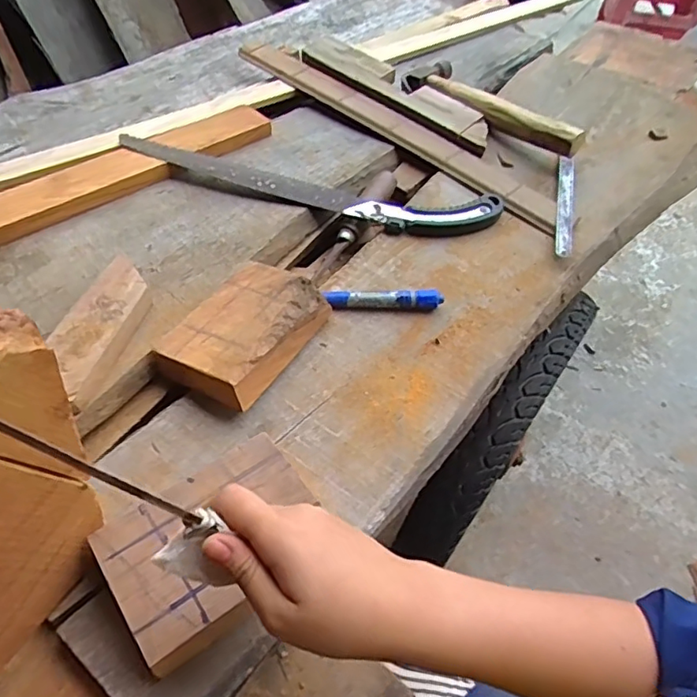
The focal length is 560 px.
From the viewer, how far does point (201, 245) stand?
0.65 m

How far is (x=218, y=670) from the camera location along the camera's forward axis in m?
0.41

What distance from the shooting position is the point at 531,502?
120.5 cm

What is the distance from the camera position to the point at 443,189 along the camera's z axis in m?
0.75

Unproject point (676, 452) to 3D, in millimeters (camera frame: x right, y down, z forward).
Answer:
(748, 239, 1285)

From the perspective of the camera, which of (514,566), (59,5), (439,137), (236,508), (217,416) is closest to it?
(236,508)

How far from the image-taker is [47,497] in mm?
371

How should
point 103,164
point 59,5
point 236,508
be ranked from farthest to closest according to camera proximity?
1. point 59,5
2. point 103,164
3. point 236,508

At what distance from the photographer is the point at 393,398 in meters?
0.55

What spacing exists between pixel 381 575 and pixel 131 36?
139.6 centimetres

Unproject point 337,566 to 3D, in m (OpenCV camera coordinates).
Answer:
(-0.006, 0.118, 0.304)

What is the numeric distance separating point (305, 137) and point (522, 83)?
1.227 feet

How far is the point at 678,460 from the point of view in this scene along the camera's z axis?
1271 mm

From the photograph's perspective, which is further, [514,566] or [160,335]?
[514,566]

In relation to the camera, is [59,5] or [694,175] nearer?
[694,175]

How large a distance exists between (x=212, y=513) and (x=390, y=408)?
264 millimetres

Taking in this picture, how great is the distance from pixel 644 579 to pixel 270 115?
1104mm

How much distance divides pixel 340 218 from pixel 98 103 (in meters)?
0.45

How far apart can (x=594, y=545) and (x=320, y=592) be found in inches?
41.13

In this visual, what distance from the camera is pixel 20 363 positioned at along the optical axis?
316mm

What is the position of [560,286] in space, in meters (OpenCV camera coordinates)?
(0.248, -0.072, 0.659)

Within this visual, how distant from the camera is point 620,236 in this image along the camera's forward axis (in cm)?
73.0

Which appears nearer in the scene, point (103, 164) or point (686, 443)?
point (103, 164)
